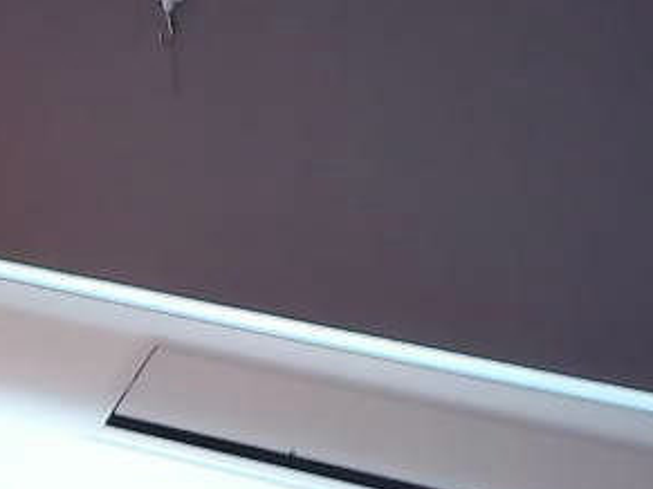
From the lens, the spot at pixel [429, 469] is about 62.7 cm away.
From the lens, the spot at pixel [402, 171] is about 64.1 cm away.
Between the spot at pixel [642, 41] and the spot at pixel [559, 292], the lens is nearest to the spot at pixel [642, 41].
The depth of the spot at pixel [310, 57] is 61.7 cm.
